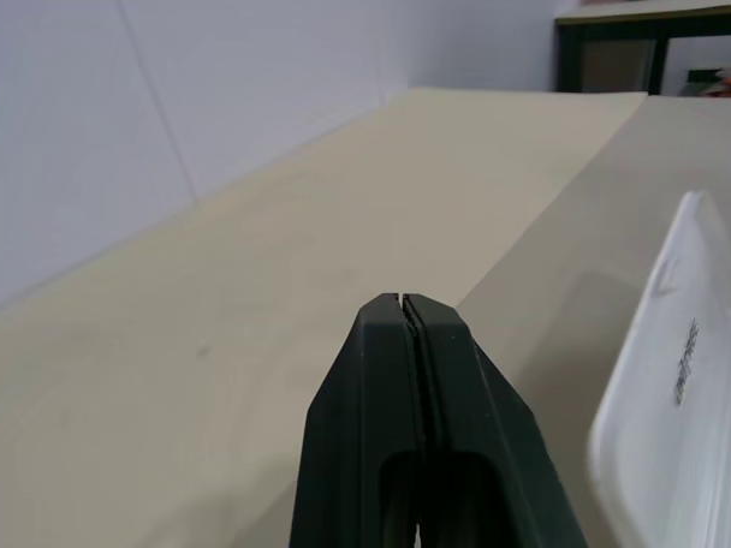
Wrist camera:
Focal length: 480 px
**Compute the depth difference, the spot at (384, 81) minus the spot at (725, 486). Give it in metres.**
0.629 m

**Guess how far the spot at (155, 127) is from the lens. Give it in metres.**
0.569 m

**Tell me the distance from the viewpoint to the spot at (487, 291). Give it in metres.**
0.358 m

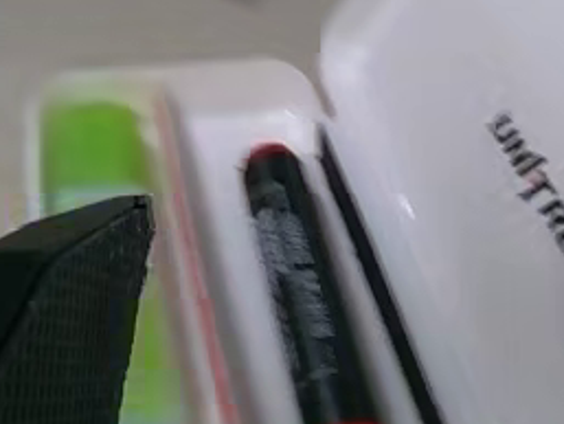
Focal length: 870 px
**Compute the depth difference, the spot at (468, 97) minus the spot at (14, 385). Give it in metres.**
0.157 m

**Guess how far the spot at (319, 416) is from the lens. Give it in metres.**
0.200 m

**Tell me the distance from the viewpoint to the spot at (459, 119). Give it in metres.**
0.228 m

